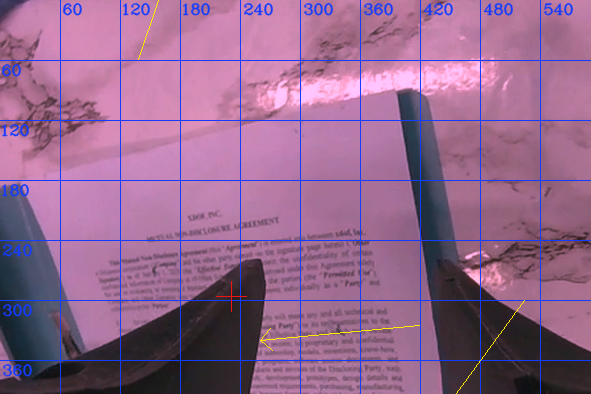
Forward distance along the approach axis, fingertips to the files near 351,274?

1.5 inches

